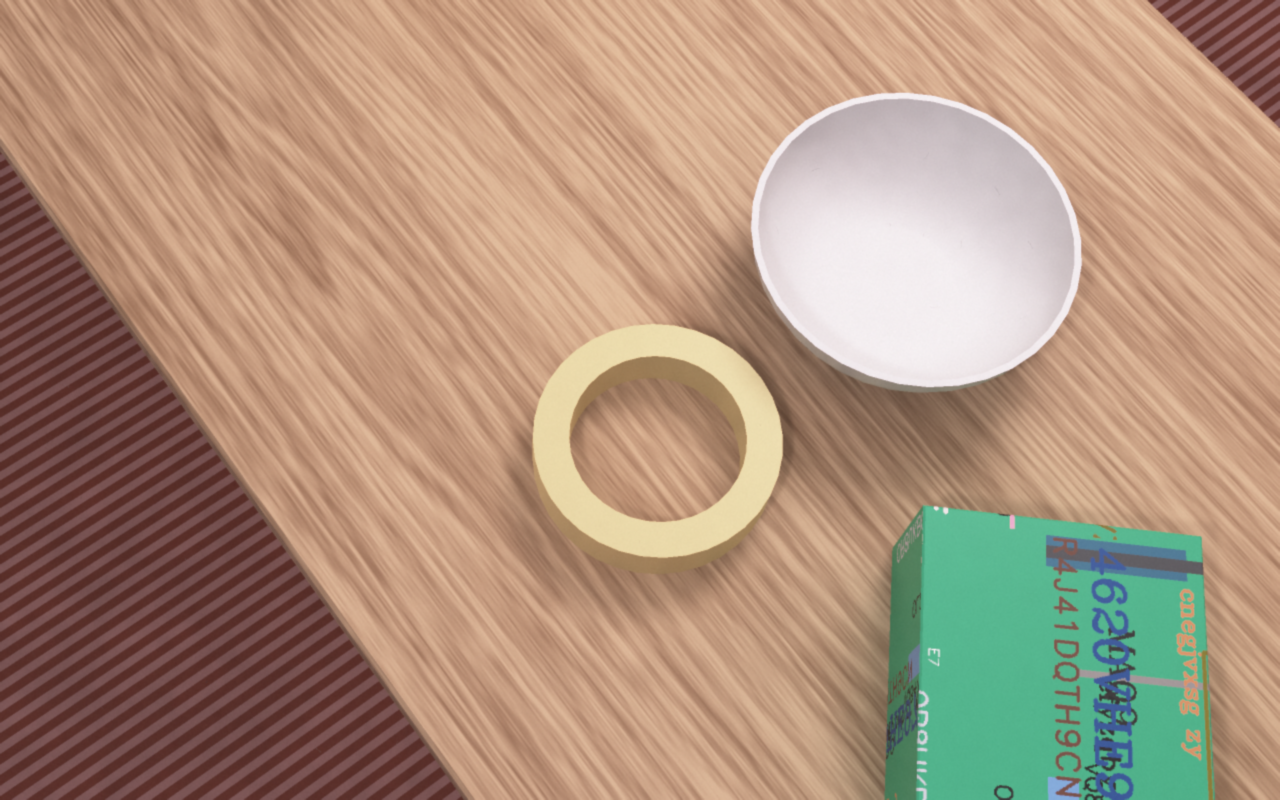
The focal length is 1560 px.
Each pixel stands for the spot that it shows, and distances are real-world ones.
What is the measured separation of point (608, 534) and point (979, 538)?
5.91 inches

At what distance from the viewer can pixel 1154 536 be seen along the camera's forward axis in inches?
24.56

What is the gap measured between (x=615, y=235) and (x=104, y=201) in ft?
0.772

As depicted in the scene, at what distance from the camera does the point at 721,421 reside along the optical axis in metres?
0.695

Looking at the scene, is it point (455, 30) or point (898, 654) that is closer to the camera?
point (898, 654)

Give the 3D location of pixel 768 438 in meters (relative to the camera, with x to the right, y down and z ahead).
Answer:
(0.055, 0.016, 0.667)

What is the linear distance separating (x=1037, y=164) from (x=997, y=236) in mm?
40

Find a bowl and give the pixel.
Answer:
[915,242]

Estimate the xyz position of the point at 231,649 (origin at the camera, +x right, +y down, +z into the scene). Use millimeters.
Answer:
(-326, 199, 1244)

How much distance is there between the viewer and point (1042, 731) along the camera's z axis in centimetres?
59.0

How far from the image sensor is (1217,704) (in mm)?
659

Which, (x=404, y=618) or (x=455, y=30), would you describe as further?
(x=455, y=30)

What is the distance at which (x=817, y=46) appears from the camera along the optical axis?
0.777 m

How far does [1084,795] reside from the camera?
58.2cm

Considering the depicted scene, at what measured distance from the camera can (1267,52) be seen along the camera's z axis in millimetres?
1543

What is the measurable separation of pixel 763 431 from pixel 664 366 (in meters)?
0.055

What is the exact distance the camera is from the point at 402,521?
2.187 feet

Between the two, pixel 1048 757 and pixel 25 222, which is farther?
pixel 25 222
